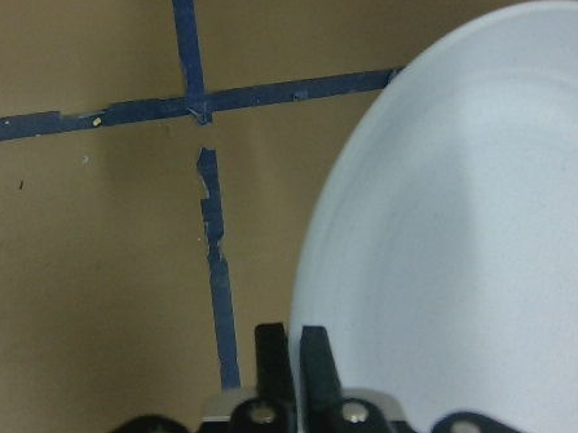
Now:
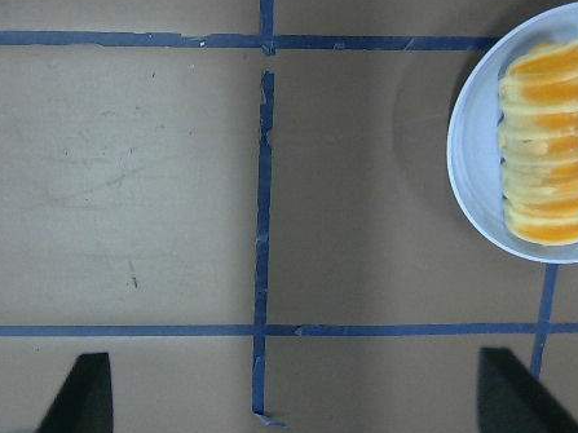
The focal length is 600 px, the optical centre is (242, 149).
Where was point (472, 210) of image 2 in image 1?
hidden
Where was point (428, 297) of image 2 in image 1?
hidden
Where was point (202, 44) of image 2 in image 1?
[97, 122]
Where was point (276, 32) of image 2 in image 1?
[208, 89]
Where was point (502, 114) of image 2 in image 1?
hidden
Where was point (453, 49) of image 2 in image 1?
hidden
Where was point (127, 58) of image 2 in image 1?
out of view
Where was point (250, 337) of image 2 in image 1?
out of view
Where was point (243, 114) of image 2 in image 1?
[178, 221]
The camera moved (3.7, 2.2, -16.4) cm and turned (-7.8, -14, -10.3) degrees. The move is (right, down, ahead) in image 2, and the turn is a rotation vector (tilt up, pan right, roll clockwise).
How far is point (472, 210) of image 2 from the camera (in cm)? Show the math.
In image 1: hidden, so can't triangulate
Depth by eye ~ 45.5 cm
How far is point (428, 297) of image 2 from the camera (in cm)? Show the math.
In image 1: hidden, so can't triangulate
Depth by eye ~ 50.1 cm
